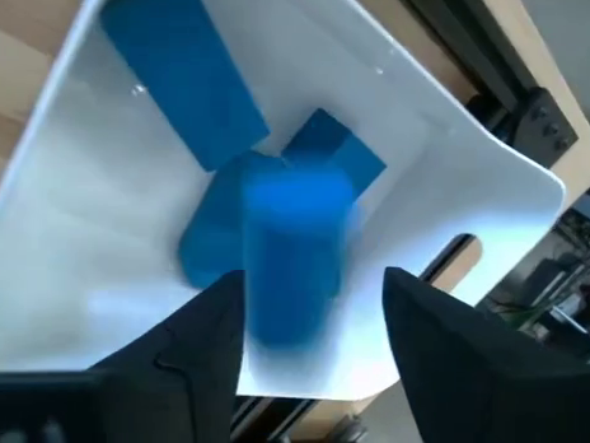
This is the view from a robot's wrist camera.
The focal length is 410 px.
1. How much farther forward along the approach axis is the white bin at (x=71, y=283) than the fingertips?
~3.2 inches
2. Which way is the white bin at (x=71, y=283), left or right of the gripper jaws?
left
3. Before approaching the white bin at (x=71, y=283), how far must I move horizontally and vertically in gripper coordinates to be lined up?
left: 4.4 inches and down: 1.8 inches
